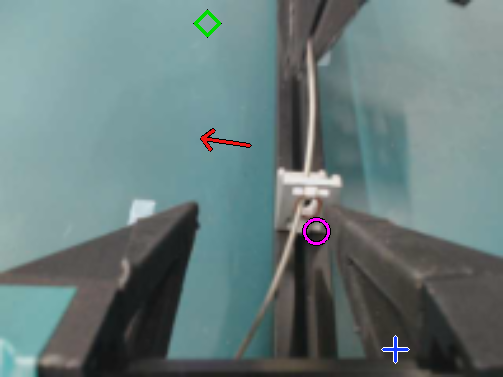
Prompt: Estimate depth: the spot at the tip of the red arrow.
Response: 26.9 centimeters

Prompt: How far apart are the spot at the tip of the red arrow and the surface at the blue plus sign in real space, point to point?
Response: 17.9 centimeters

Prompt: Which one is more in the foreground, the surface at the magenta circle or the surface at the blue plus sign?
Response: the surface at the blue plus sign

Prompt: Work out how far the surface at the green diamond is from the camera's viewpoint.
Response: 33.7 centimeters

